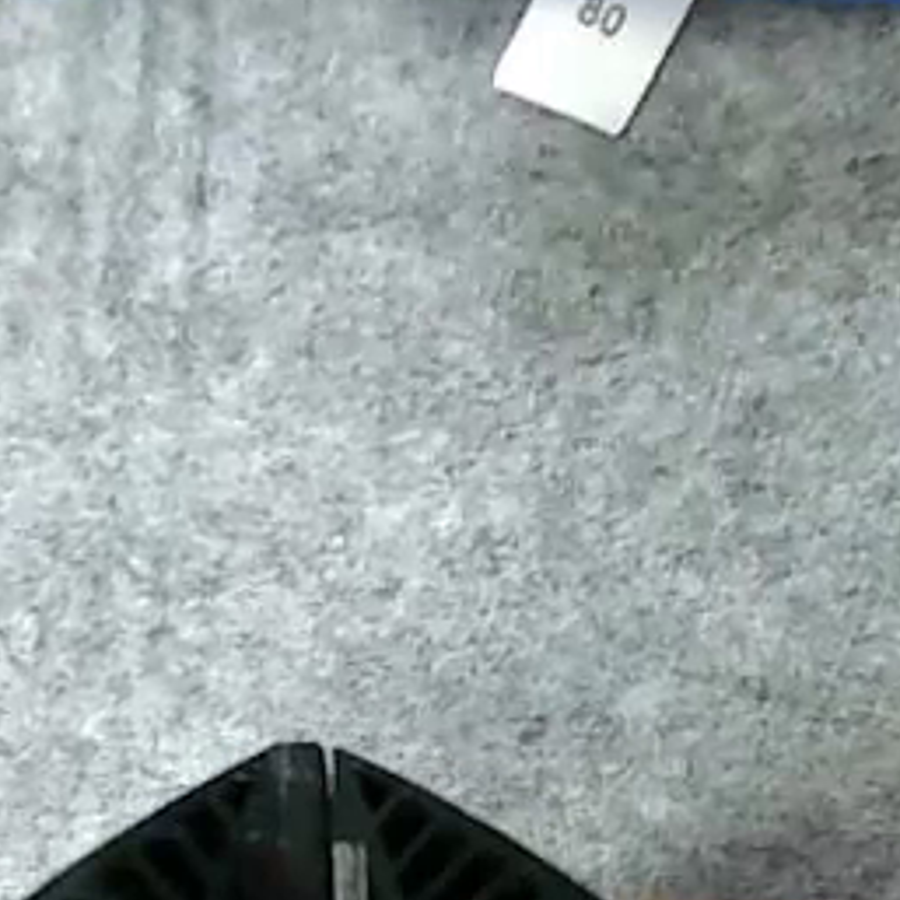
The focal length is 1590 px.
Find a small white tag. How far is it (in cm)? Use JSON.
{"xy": [590, 43], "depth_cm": 15.0}
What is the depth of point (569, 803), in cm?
20.4
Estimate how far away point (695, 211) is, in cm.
16.1
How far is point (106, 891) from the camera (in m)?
0.111
